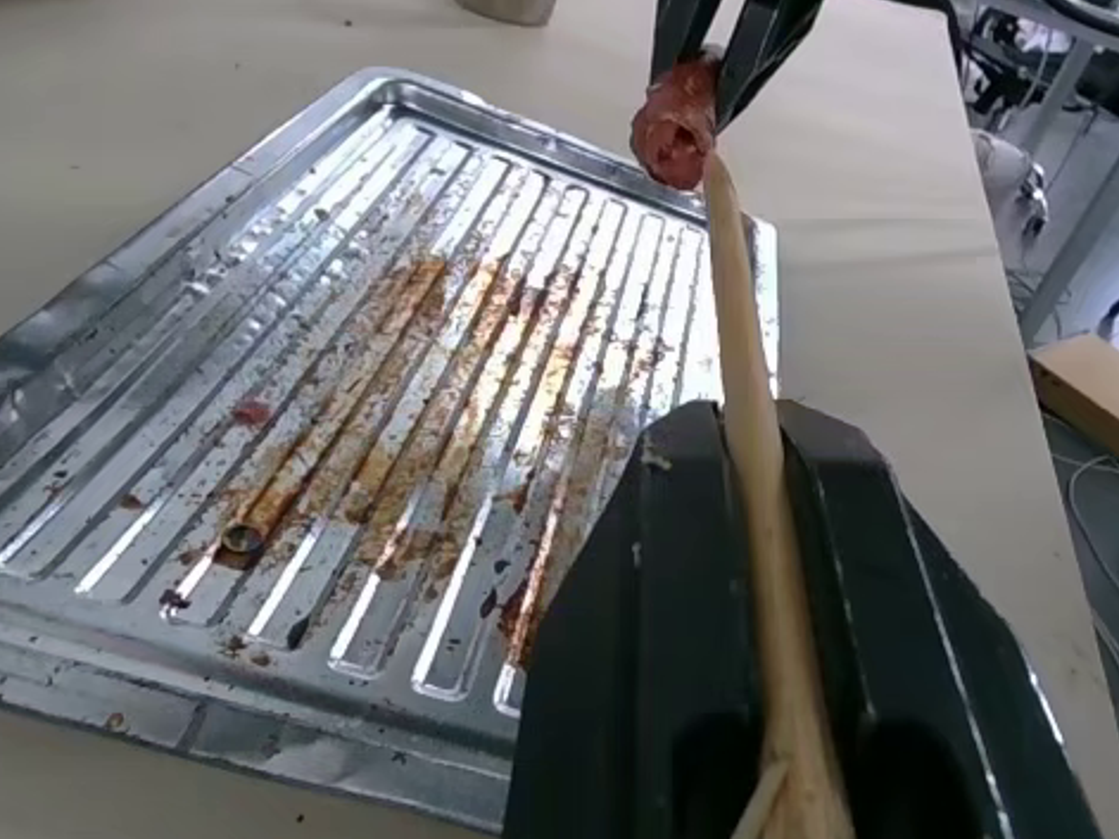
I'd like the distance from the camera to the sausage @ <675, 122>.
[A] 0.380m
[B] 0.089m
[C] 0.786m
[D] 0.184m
D
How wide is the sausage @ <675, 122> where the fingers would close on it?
0.016m.
